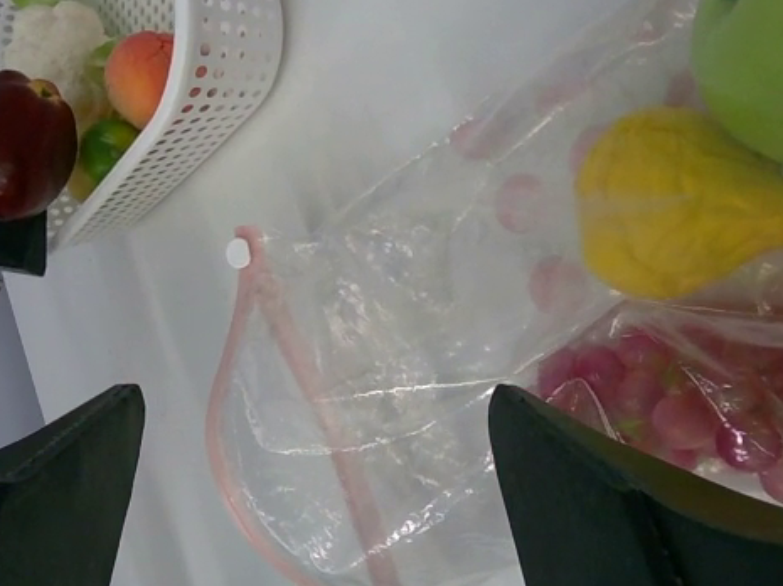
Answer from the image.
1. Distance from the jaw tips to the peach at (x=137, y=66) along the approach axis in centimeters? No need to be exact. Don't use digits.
thirty centimetres
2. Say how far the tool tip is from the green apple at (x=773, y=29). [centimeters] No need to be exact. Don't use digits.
fourteen centimetres
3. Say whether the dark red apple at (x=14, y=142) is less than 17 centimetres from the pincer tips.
no
